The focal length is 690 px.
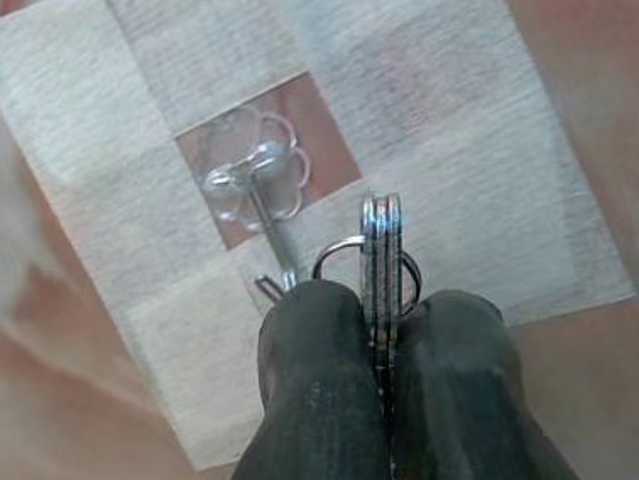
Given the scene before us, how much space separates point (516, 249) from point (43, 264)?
101mm

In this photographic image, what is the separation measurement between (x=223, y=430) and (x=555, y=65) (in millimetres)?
99

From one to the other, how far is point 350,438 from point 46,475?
0.132 m

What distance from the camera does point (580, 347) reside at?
0.396ft

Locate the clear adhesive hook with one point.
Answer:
[261, 203]

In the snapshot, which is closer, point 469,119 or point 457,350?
point 457,350

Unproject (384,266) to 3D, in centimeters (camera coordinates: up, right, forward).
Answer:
(-0.4, 0.9, 9.8)

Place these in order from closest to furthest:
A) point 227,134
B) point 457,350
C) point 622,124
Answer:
point 457,350 < point 622,124 < point 227,134

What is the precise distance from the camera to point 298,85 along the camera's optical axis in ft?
0.409

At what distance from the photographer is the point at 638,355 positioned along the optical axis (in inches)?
4.65

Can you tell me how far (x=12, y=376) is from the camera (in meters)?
0.163

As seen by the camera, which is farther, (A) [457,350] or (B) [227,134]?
(B) [227,134]

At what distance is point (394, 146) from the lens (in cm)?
12.2

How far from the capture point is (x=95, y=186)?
14.2 centimetres

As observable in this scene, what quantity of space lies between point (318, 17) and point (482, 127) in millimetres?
34

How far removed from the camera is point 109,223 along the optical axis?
0.143m

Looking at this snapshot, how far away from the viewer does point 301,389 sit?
0.073 metres

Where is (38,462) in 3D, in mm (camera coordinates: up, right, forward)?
(-56, -71, 168)
